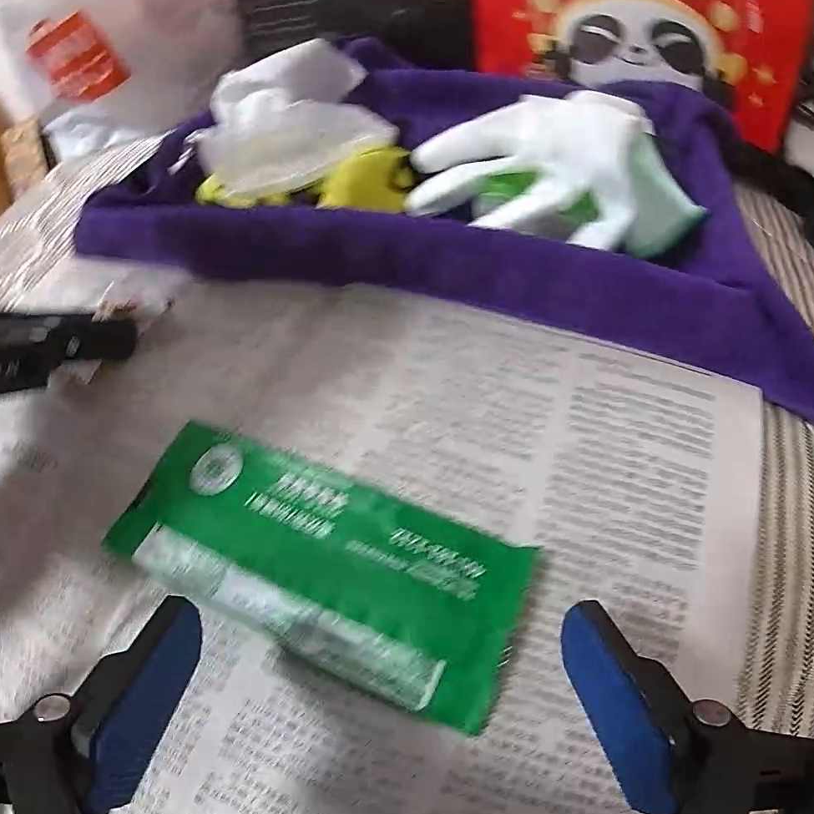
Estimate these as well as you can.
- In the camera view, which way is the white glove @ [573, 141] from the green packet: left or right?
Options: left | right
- right
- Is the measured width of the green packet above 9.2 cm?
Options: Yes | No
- No
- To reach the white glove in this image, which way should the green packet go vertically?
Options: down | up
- up
